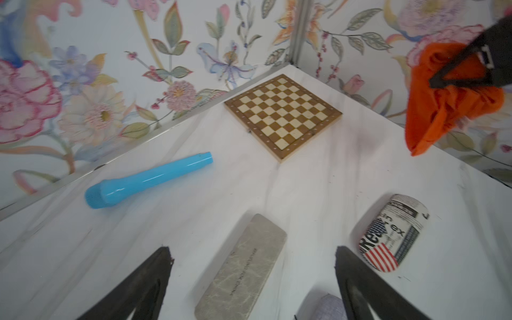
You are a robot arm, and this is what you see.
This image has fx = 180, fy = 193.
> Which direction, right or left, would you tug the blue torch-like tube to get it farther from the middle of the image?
Left.
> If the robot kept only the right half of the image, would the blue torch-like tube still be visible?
No.
